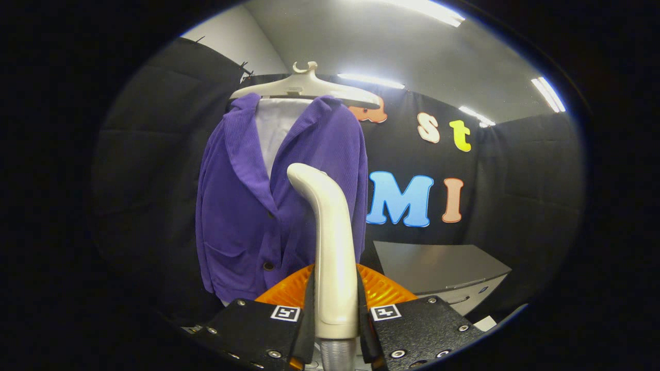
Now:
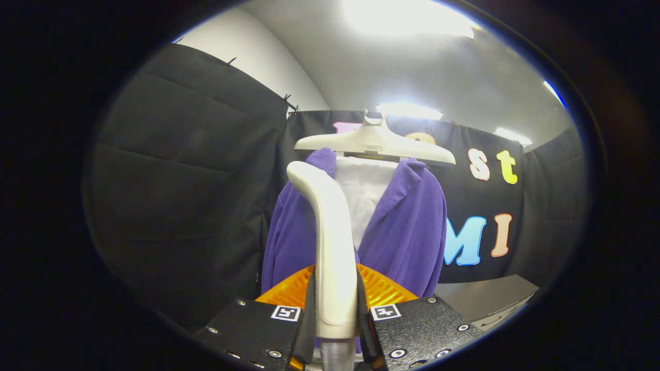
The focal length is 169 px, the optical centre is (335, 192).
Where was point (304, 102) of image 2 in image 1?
[262, 68]
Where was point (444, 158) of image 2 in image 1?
[367, 98]
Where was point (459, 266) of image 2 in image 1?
[407, 227]
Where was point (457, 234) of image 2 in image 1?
[402, 191]
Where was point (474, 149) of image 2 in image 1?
[424, 113]
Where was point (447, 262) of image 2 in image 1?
[394, 221]
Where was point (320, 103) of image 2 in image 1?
[278, 69]
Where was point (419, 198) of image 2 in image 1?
[330, 127]
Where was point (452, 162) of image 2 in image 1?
[379, 104]
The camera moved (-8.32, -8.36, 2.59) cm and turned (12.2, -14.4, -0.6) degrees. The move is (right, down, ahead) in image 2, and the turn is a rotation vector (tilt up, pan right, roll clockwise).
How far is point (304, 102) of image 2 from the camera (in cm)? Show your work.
Match in image 1: (262, 68)
Lens distortion: too large to triangulate
Estimated depth ≈ 228.5 cm
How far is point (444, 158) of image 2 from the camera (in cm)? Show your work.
Match in image 1: (367, 98)
Lens distortion: too large to triangulate
Estimated depth ≈ 31.4 cm
